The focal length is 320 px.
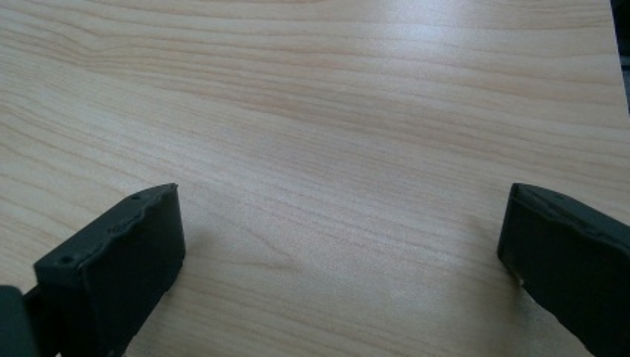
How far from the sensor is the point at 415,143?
0.376ft

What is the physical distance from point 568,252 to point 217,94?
11.7 centimetres

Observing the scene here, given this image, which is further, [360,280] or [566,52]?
[566,52]

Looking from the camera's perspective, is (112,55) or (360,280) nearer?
(360,280)

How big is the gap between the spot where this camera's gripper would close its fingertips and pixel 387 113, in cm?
3.6

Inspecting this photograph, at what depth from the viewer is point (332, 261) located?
0.319 ft

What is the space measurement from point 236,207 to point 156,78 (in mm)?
67

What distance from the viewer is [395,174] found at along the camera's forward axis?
0.109m

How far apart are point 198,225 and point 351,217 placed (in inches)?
1.92

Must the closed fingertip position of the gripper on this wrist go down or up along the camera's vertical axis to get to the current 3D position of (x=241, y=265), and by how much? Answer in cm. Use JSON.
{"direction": "down", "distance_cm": 2.0}

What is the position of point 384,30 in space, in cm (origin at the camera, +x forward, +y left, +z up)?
(13.9, -3.0, 6.4)

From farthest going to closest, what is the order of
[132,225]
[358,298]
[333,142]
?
[333,142] > [358,298] > [132,225]

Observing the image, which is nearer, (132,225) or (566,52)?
(132,225)

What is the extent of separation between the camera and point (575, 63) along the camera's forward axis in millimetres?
130

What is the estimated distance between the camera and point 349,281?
0.311ft

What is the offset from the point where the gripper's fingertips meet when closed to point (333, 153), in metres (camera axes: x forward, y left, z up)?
(0.001, 0.002, 0.015)

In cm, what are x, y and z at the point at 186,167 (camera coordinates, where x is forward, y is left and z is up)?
(11.2, 4.4, 0.4)

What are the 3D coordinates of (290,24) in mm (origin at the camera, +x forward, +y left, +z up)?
(141, 10, 67)

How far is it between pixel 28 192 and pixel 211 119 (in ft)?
0.214

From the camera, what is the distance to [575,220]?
0.211ft

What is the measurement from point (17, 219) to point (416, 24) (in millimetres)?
167

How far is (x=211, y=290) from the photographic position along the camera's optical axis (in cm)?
9.4

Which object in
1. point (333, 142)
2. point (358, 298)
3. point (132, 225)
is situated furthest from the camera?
point (333, 142)

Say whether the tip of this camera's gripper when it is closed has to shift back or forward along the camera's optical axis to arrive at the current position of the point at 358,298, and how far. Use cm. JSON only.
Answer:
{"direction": "back", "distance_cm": 2.0}

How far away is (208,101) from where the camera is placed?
0.405ft

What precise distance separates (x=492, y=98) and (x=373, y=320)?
0.093m

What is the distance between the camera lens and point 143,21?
0.143 m
